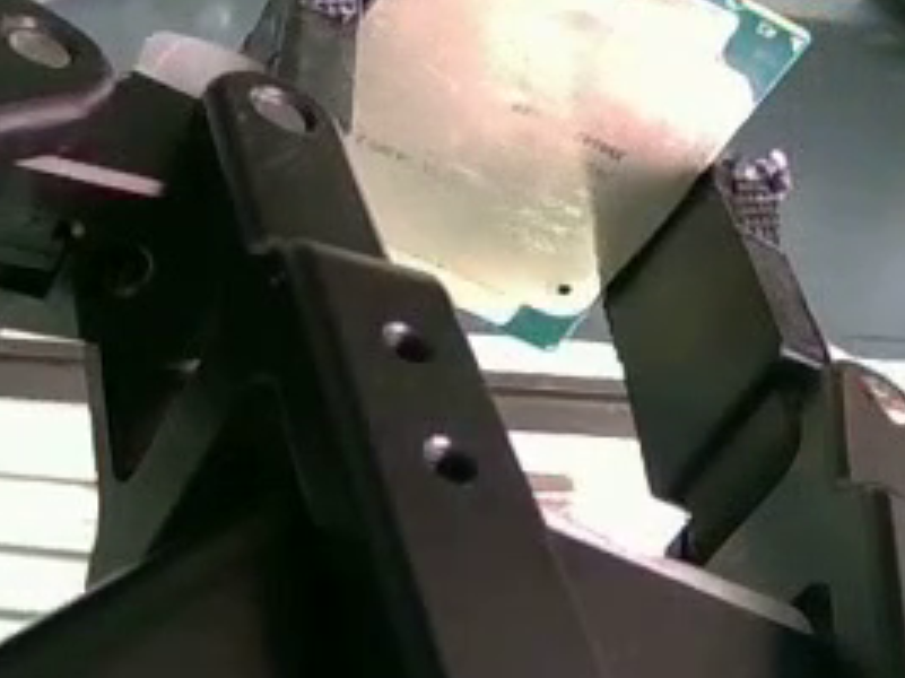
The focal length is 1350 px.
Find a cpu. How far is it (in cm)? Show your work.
Location: (527, 150)
Edges: (359, 17), (679, 196)
Size in pixels = sqrt((679 - 359)**2 + (196 - 17)**2) = 367 px
Actual size ~ 4.2 cm
Distance from the camera = focal length * actual size / size in pixels = 1350 * 4.2 / 367 = 15.4 cm
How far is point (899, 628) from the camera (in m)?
0.087
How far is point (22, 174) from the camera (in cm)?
10.3
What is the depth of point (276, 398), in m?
0.089
